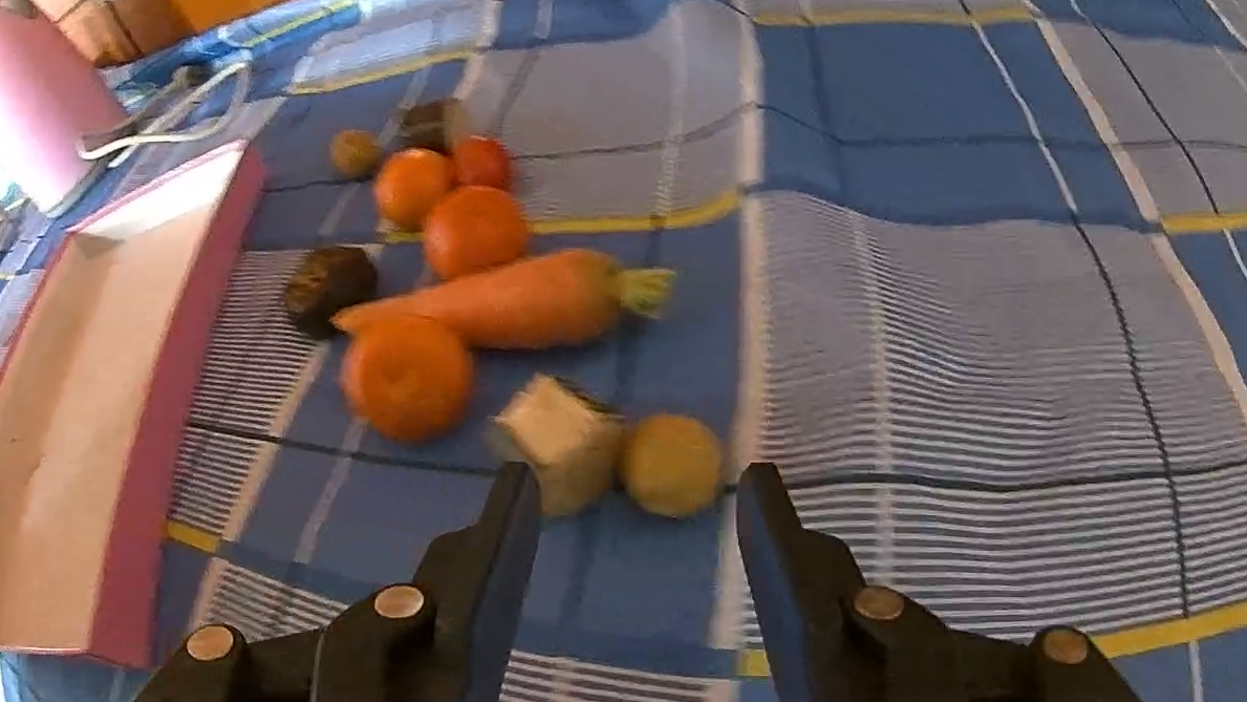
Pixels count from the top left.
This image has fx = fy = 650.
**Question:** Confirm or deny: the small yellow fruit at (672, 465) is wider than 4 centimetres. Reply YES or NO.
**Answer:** NO

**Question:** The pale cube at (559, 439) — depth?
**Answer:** 0.158 metres

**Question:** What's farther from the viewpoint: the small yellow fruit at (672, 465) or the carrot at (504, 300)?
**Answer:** the carrot

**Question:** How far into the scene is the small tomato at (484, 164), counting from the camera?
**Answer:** 0.265 metres

